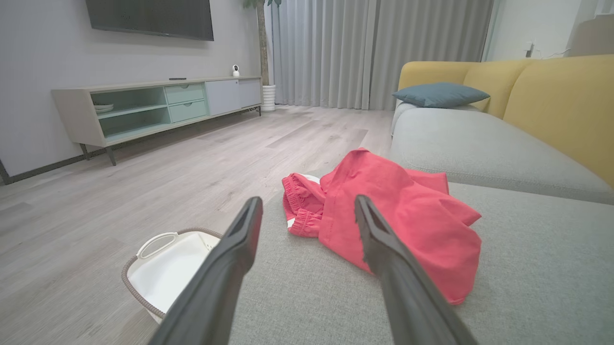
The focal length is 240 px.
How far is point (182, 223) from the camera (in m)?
0.990
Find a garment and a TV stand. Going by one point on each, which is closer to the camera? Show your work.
Garment: pixel (408, 216), depth ≈ 27.8 cm
TV stand: pixel (158, 108), depth ≈ 180.2 cm
Compare the depths: 27.8 < 180.2
Answer: garment
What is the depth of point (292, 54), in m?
3.747
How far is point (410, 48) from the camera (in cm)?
318.8
